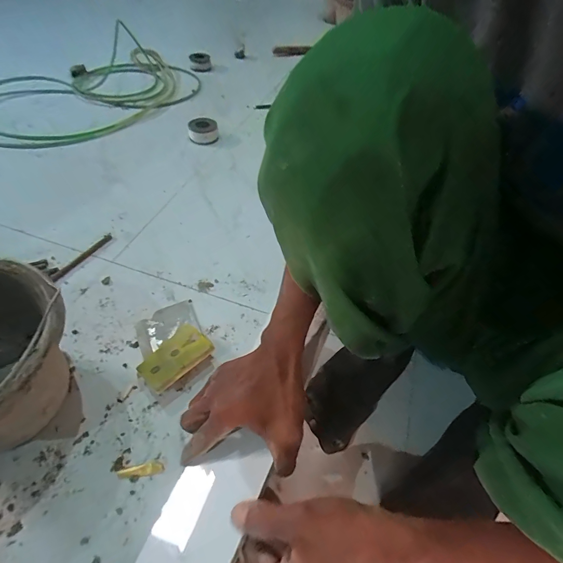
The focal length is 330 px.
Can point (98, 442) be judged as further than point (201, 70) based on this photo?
No

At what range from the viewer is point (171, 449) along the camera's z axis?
0.456 m

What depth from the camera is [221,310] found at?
60.7 cm

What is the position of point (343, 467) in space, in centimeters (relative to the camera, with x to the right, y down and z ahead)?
(8.5, 25.7, 45.6)

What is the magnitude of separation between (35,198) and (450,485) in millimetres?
957

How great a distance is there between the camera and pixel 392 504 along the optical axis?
16.87 inches

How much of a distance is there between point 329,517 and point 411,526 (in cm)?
6.7

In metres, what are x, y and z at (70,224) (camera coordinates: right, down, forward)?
(-0.472, -0.129, 0.741)

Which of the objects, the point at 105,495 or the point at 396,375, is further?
the point at 396,375

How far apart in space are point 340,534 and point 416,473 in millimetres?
231

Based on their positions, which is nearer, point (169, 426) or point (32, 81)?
point (169, 426)

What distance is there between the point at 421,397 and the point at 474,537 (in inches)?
10.02

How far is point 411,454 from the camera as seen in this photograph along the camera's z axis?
18.39 inches

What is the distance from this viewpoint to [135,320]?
0.579m

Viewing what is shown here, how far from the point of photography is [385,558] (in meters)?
0.259

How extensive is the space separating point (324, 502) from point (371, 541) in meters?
0.046

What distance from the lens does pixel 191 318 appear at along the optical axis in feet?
1.938

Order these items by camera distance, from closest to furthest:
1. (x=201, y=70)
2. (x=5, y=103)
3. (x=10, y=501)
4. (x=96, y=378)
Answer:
(x=10, y=501), (x=96, y=378), (x=5, y=103), (x=201, y=70)

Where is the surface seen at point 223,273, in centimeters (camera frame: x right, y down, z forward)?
(-11.7, -1.5, 66.4)

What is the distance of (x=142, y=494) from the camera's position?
42.4 centimetres

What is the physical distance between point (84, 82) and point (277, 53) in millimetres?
1127

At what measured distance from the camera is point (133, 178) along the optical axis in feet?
2.853

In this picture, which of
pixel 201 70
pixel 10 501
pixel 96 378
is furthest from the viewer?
pixel 201 70
